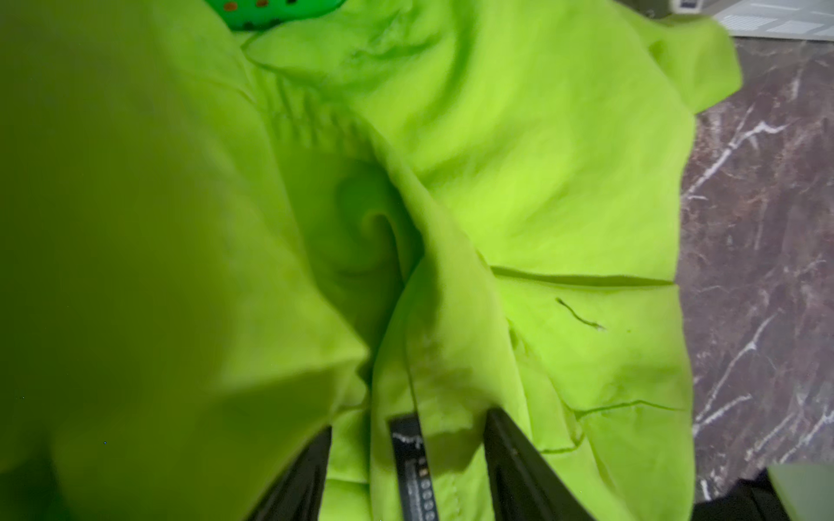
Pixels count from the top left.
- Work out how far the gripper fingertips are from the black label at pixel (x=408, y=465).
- 0.4 in
